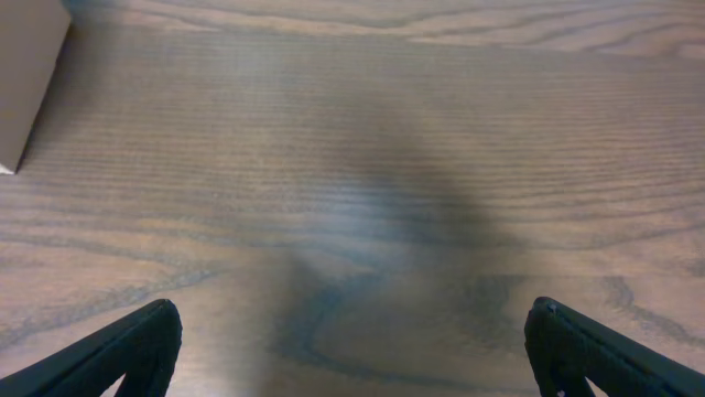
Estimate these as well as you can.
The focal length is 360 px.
| tip-to-box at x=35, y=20 offset | Left: 19.8 cm / up: 7.9 cm / forward: 17.5 cm |
